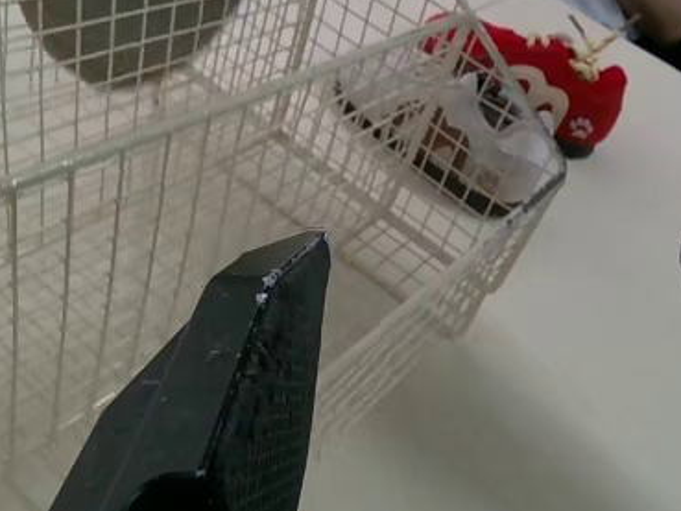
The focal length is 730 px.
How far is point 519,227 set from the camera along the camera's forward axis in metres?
0.286

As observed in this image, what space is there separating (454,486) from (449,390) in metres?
0.047

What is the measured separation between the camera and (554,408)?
33.7cm

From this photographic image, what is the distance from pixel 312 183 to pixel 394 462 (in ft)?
0.545

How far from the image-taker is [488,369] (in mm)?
344

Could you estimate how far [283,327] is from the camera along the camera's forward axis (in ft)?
0.255

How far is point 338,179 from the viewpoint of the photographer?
1.327 ft

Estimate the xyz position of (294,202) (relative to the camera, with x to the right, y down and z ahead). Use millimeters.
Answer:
(-23, -29, 390)

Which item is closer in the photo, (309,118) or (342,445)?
(342,445)

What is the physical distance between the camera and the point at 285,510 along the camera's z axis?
0.260 feet

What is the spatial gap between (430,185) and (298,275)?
0.346 meters

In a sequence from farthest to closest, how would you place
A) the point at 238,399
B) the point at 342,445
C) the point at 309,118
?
the point at 309,118 → the point at 342,445 → the point at 238,399

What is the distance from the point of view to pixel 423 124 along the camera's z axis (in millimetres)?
406

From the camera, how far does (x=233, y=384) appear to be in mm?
66

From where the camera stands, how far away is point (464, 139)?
40.3 centimetres

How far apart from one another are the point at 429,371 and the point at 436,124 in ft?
0.487

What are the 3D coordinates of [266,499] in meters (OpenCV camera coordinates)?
(-0.007, 0.023, 0.073)

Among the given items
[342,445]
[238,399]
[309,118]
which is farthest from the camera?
[309,118]

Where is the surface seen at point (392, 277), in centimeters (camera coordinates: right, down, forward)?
(2.7, 1.1, 37.0)

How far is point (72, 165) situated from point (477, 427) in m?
0.212

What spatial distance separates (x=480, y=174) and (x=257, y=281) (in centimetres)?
34.1

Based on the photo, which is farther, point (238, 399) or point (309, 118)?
point (309, 118)
